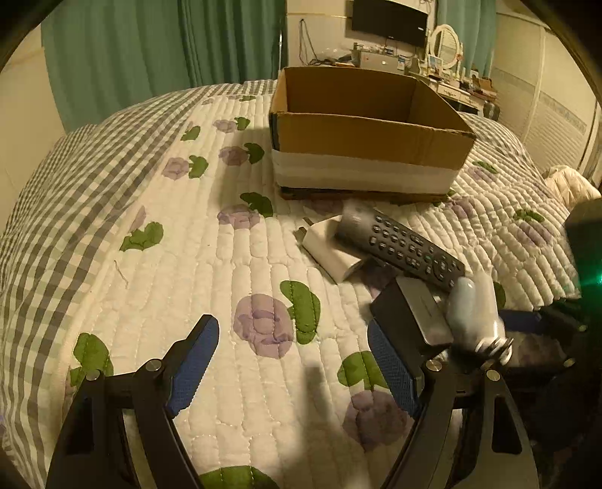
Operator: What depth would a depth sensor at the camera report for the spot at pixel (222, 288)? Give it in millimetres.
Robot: 166 millimeters
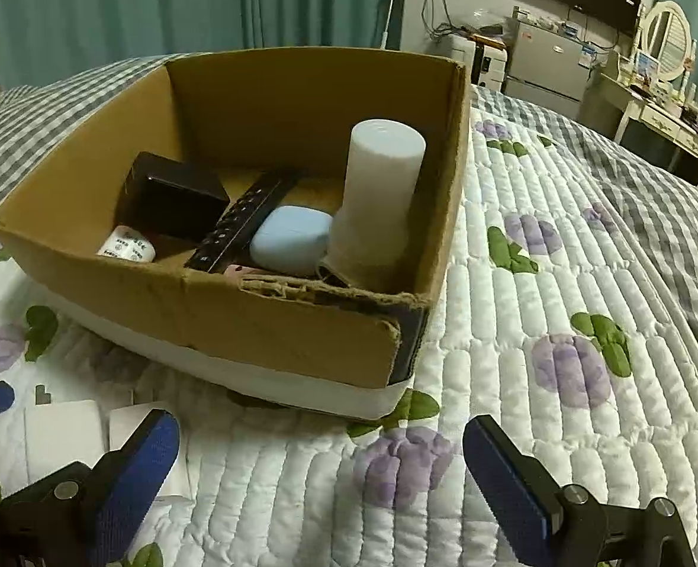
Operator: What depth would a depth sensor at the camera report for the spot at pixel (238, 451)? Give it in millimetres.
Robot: 160 millimeters
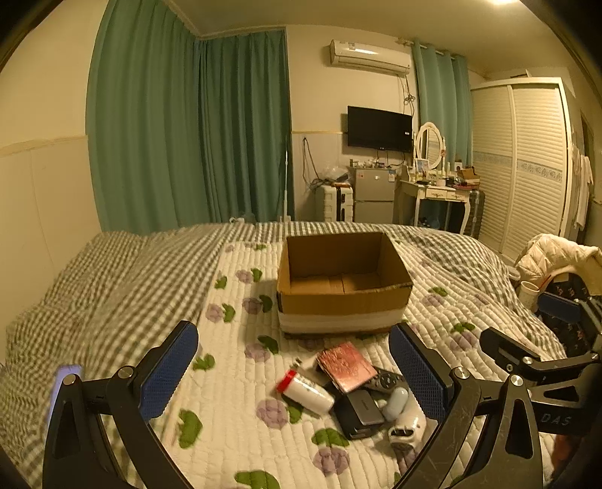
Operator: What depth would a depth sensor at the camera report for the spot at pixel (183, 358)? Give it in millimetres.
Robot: 91 millimeters
